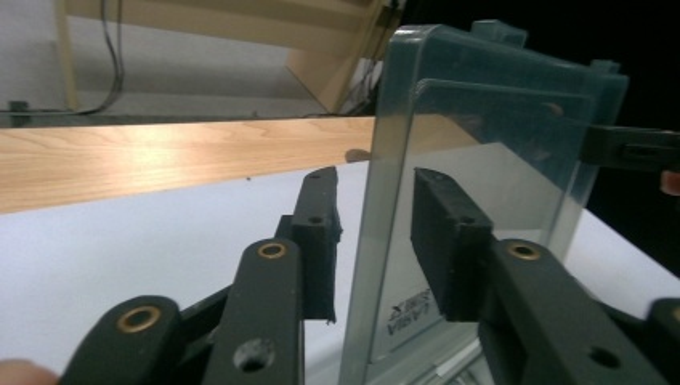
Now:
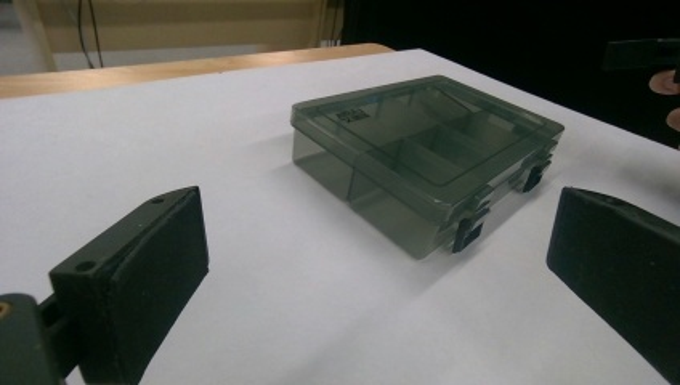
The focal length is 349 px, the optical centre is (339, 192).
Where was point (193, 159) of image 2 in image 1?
out of view
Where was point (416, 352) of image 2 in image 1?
out of view
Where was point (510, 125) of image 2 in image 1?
out of view
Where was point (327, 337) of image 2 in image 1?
out of view
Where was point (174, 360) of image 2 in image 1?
out of view
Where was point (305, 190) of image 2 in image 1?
out of view
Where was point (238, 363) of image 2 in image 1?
out of view
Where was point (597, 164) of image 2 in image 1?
out of view
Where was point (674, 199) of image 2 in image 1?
out of view
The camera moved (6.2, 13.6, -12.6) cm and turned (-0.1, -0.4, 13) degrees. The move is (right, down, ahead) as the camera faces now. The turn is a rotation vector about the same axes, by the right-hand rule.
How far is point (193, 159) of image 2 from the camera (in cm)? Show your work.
Same point in image 1: out of view, so can't triangulate
Estimated depth ≈ 25.3 cm
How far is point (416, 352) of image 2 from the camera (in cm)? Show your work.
Same point in image 1: out of view, so can't triangulate
Estimated depth ≈ 16.4 cm
